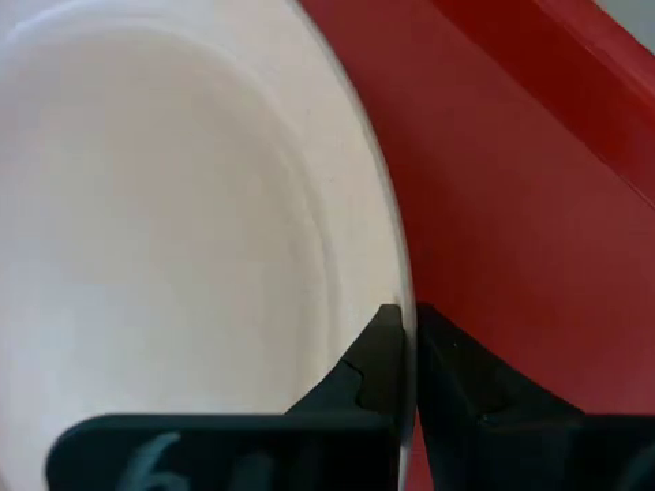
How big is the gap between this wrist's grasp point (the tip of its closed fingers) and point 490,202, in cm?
6.1

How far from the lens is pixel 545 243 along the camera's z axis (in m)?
0.139

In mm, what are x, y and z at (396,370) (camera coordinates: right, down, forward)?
(11, 20, 70)

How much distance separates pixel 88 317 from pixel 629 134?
19.2cm

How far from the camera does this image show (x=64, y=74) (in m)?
0.170

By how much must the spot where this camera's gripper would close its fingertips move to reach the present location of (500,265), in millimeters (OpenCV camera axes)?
(37, -13, 35)

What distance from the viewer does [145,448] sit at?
3.6 centimetres

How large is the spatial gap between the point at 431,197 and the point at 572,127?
0.050m

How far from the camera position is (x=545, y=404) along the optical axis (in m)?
0.058

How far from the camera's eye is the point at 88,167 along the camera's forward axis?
0.167 metres

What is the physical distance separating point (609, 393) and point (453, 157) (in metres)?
0.093

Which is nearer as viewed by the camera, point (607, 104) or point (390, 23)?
point (607, 104)

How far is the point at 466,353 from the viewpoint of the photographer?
0.075m

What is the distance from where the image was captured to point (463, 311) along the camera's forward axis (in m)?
0.147

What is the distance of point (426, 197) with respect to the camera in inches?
5.92

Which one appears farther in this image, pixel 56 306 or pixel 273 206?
pixel 56 306

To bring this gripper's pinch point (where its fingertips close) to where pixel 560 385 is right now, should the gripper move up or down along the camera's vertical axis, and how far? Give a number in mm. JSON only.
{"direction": "down", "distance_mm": 26}

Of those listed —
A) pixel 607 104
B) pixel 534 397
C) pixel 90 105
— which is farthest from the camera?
pixel 90 105

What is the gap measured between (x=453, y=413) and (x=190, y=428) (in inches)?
1.81

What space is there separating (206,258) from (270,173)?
0.036 meters

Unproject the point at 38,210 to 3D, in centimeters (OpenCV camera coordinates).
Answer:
(-10.8, -1.3, 17.7)

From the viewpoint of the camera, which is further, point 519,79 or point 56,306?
point 56,306

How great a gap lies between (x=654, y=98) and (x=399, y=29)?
83 millimetres

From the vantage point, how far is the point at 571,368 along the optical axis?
13.7cm

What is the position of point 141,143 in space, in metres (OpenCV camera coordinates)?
(-0.063, -0.035, 0.158)

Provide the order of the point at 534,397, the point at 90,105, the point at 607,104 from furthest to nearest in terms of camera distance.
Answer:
the point at 90,105, the point at 607,104, the point at 534,397

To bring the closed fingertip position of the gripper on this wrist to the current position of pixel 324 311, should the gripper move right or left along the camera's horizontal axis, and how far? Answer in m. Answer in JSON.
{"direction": "left", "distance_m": 0.022}
